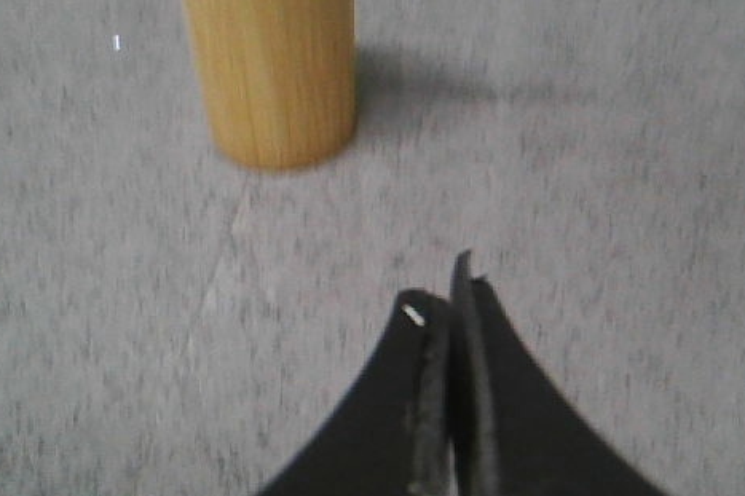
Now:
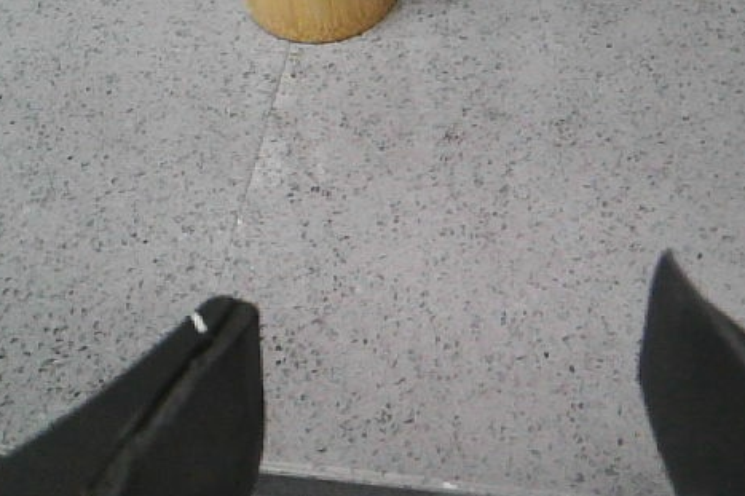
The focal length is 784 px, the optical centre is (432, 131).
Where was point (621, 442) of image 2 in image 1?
out of view
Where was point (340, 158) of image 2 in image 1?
[292, 282]
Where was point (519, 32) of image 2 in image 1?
[464, 169]
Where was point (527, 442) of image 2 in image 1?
out of view
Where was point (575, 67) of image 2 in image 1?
[514, 203]
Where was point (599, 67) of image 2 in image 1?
[536, 204]
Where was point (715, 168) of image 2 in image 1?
[641, 299]
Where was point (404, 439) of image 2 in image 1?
out of view
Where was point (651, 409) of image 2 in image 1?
on the gripper
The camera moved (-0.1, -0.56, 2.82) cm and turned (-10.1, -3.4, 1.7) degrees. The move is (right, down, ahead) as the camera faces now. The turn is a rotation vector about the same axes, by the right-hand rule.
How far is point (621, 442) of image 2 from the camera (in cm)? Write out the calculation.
Match in image 1: out of view, so can't triangulate
Depth by eye: about 26.9 cm
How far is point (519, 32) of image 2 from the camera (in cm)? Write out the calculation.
Match in image 1: (464, 169)
Lens distortion: small
Corrected for the turn = (464, 169) rotated by (10.1, 3.4, -1.7) degrees = (510, 28)
Disparity in x = 510 - 519 = -9 px, too small to triangulate
Depth by eye: about 38.6 cm
